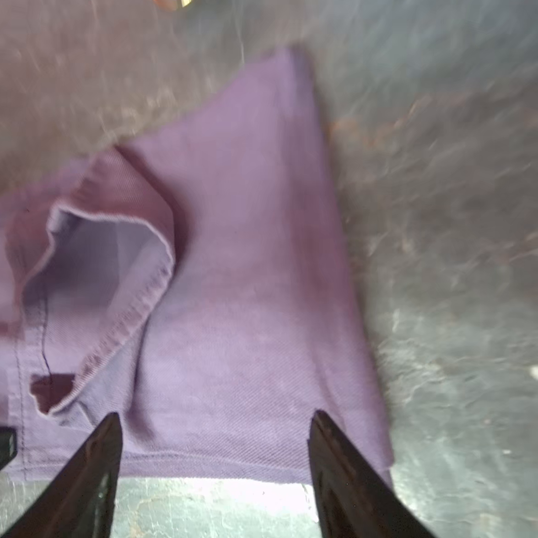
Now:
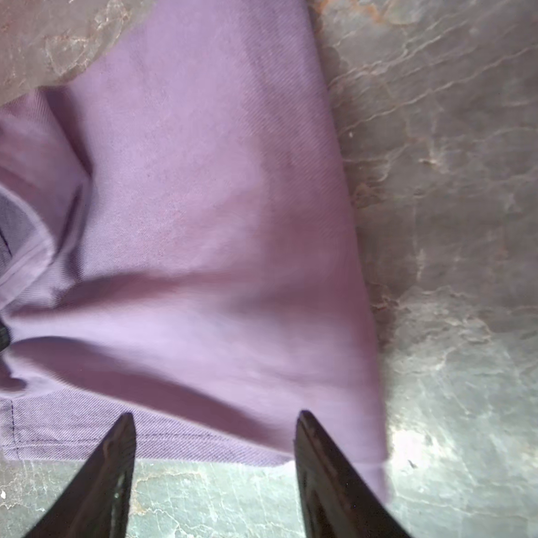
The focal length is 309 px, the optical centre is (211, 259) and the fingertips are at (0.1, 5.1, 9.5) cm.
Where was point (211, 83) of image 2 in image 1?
[249, 170]
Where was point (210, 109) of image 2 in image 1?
[248, 189]
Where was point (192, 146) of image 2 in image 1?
[229, 213]
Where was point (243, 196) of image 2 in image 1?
[276, 259]
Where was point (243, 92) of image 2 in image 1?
[277, 183]
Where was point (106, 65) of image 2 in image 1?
[157, 138]
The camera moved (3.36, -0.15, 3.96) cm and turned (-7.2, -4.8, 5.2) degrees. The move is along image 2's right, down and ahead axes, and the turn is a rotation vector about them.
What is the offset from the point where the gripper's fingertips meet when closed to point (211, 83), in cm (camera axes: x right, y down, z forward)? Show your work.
Match in image 1: (249, 170)
Lens distortion: small
Corrected for the turn = (249, 170) rotated by (7.2, 4.8, -5.2) degrees = (267, 120)
Parallax in x = 267 - 211 = 56 px
Pixels from centre = 267 - 211 = 56 px
Depth = (focal length * move right - pixels from centre * move ahead) / parallax = (309 * 3.36 - 56 * 3.96) / 56 = (1038.24 - 221.76) / 56 = 816.48 / 56 = 14.6 cm
Right of the camera ~ 0.0 cm
Down from the camera ~ -7.8 cm
From the fingertips = (right, down, depth) - fingertips = (0.0, -7.8, 14.6) - (0.1, 5.1, 9.5) = (-0.1, -12.9, 5.1) cm
Would the fingertips close on that exact spot? no
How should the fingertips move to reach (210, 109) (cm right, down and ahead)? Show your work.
Match in image 1: (248, 189)
Lens distortion: small
Corrected for the turn = (248, 189) rotated by (7.2, 4.8, -5.2) degrees = (268, 141)
Parallax in x = 268 - 210 = 58 px
Pixels from centre = 268 - 211 = 57 px
Depth = (focal length * move right - pixels from centre * move ahead) / parallax = (309 * 3.36 - 57 * 3.96) / 58 = (1038.24 - 225.72) / 58 = 812.52 / 58 = 14.0 cm
Right of the camera ~ 0.0 cm
Down from the camera ~ -6.3 cm
From the fingertips = (right, down, depth) - fingertips = (0.0, -6.3, 14.0) - (0.1, 5.1, 9.5) = (-0.1, -11.4, 4.5) cm
Would the fingertips close on that exact spot? no
